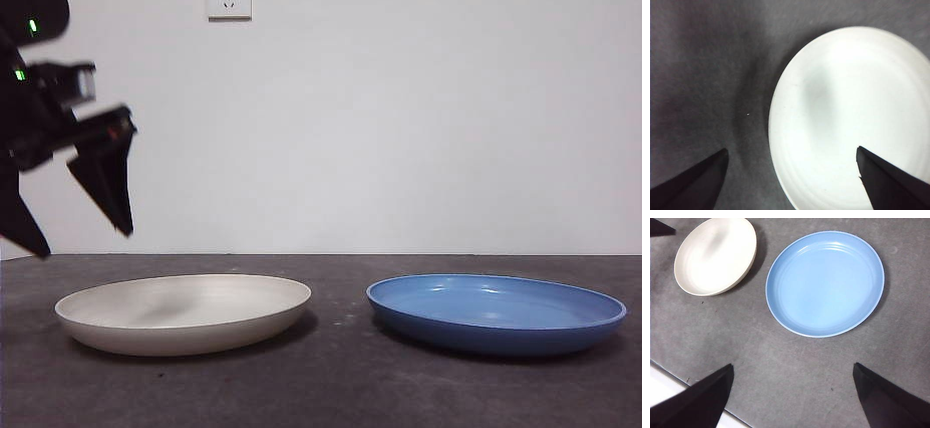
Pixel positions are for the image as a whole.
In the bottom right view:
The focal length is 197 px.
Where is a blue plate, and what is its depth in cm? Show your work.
Pixel: (825, 284)
Edge pixels: (765, 284), (884, 284)
Size in pixels = 884 − 765 = 119 px
Physical size ≈ 20.0 cm
Distance = focal length × physical size ÷ size in pixels = 197 × 20.0 ÷ 119 = 33.1 cm
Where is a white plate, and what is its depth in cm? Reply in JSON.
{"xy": [715, 255], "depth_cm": 44.7}
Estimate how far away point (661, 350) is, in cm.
41.0
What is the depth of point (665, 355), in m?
0.40
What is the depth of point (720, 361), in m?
0.37
